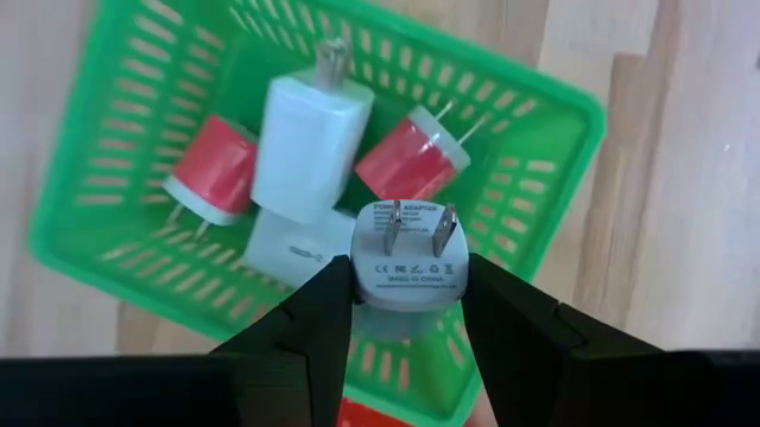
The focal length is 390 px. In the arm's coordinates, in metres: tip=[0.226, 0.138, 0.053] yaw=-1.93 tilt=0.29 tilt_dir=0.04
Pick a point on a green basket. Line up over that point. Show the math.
Green basket: pixel (131, 107)
Where the gripper would land: (417, 276)
Gap right in the image ≈ -0.105 m
Gap up in the image ≈ 0.052 m
Image right, in the arm's axes = (cos(yaw), sin(yaw)) = (cos(-1.93), sin(-1.93)) = (-0.352, -0.936)
Image up, in the arm's axes = (-sin(yaw), cos(yaw)) = (0.936, -0.352)
Move = gap right * image right + gap up * image up = -0.105 * (-0.352, -0.936) + 0.052 * (0.936, -0.352) = (0.086, 0.080) m
Target = tip + move = (0.226, 0.138) + (0.086, 0.080) = (0.312, 0.218) m
Distance to move = sqrt(0.086^2 + 0.080^2) = 0.117 m
Lined up before the move (within 0.02 m)? 0.117 >= 0.02, so no
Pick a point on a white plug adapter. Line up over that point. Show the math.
White plug adapter: pixel (411, 254)
Where the gripper would land: (417, 276)
Gap right in the image ≈ -0.001 m
Gap up in the image ≈ 0.009 m
Image right, in the arm's axes = (cos(yaw), sin(yaw)) = (cos(-1.93), sin(-1.93)) = (-0.352, -0.936)
Image up, in the arm's axes = (-sin(yaw), cos(yaw)) = (0.936, -0.352)
Move = gap right * image right + gap up * image up = -0.001 * (-0.352, -0.936) + 0.009 * (0.936, -0.352) = (0.009, -0.002) m
Target = tip + move = (0.226, 0.138) + (0.009, -0.002) = (0.235, 0.136) m
Distance to move = sqrt(0.009^2 + (-0.002)^2) = 0.009 m
Lined up before the move (within 0.02 m)? 0.009 < 0.02, so yes
